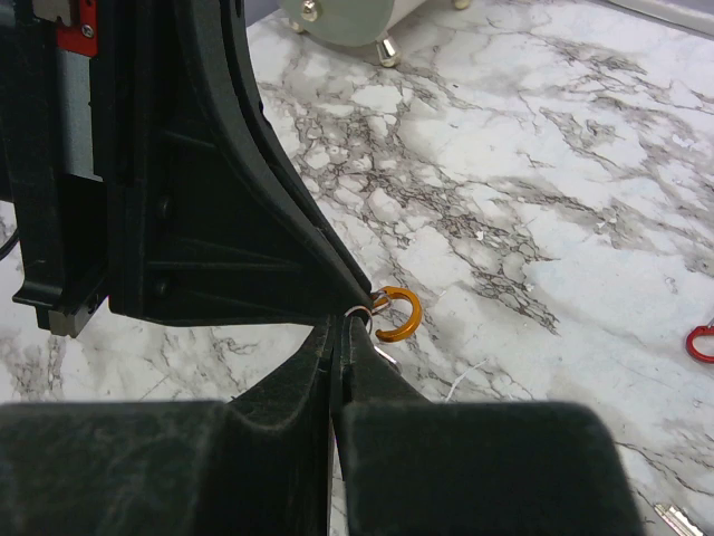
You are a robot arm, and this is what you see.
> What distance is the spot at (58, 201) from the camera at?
The camera is 10.4 centimetres from the spot at (58, 201).
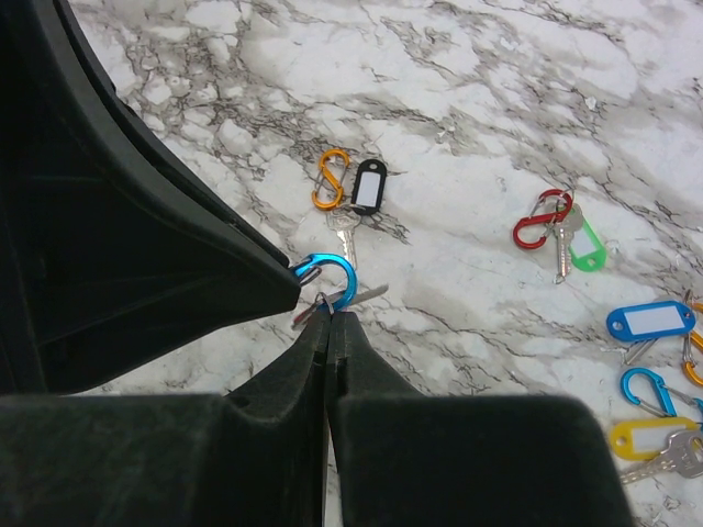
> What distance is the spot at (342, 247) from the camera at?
The camera is 30.6 centimetres from the spot at (342, 247).
